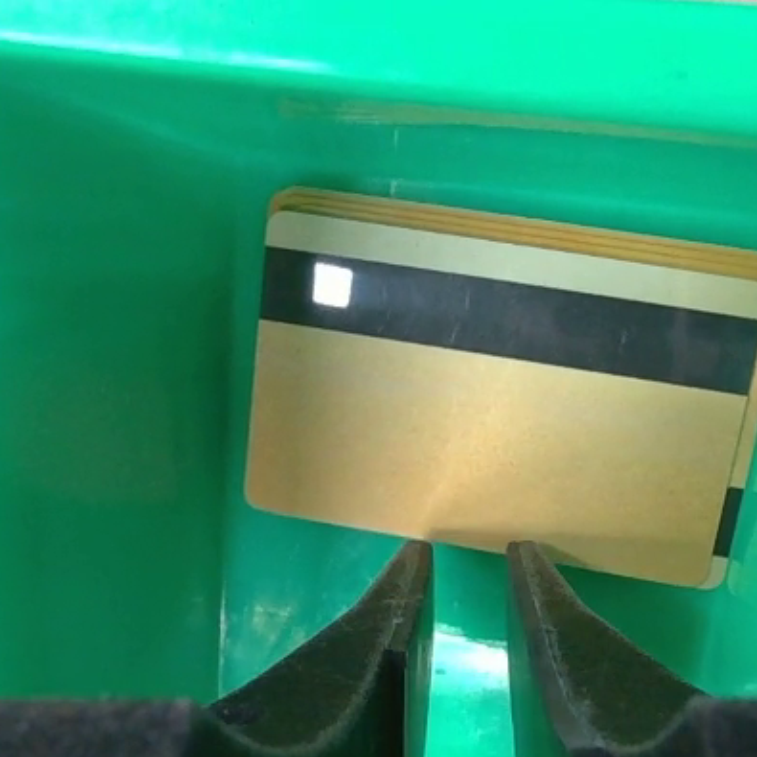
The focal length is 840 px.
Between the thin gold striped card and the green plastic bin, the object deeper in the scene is the thin gold striped card.
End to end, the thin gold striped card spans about 87 mm.
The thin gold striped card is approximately 59 mm in width.
